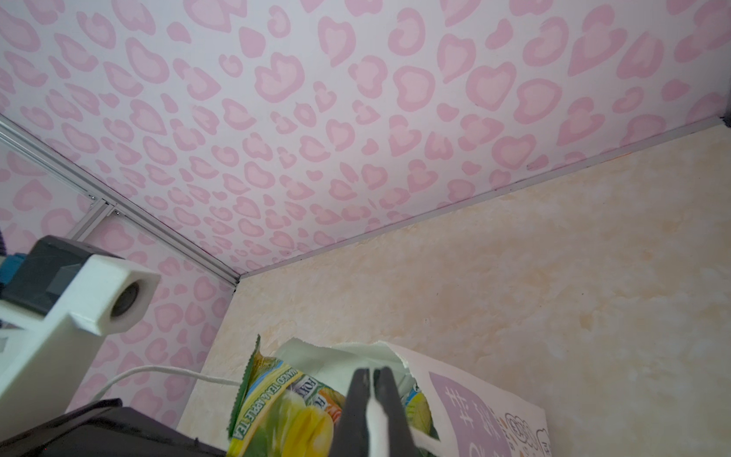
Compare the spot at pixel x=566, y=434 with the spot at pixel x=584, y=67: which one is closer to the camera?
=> The closer one is the spot at pixel x=566, y=434.
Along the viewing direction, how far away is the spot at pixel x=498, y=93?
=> About 459 mm.
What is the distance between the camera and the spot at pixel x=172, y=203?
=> It's 783 mm away.
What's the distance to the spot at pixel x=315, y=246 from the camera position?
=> Its depth is about 822 mm.
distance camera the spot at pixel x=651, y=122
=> Roughly 454 mm.
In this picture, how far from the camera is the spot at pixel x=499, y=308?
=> It's about 442 mm away.
